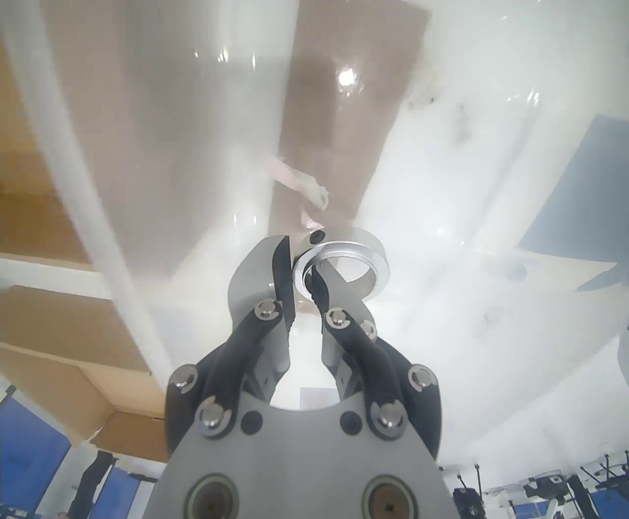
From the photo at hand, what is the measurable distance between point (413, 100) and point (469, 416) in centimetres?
44.4

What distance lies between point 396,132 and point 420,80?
0.093 ft

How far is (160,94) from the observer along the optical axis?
130 millimetres

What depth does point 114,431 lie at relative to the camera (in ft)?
1.273

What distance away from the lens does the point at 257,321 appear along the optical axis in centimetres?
9.0

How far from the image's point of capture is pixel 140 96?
0.130m

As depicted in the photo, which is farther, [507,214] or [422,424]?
[507,214]

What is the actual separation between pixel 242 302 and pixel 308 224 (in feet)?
0.317

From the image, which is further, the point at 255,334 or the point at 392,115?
the point at 392,115

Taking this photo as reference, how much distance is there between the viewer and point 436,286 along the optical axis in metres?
0.206

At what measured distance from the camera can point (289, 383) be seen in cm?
31.3

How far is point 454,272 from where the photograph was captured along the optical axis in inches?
7.74

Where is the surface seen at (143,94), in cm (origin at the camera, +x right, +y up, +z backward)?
(-9.3, 9.5, -13.0)

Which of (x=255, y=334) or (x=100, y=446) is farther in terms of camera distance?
(x=100, y=446)

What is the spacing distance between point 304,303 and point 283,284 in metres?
0.115

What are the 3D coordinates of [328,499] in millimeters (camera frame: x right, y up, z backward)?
(5, -49, -45)

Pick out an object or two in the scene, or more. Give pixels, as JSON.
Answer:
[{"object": "clear bin", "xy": [467, 147]}, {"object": "metal ring", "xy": [351, 238]}]

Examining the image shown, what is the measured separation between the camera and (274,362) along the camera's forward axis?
92 mm
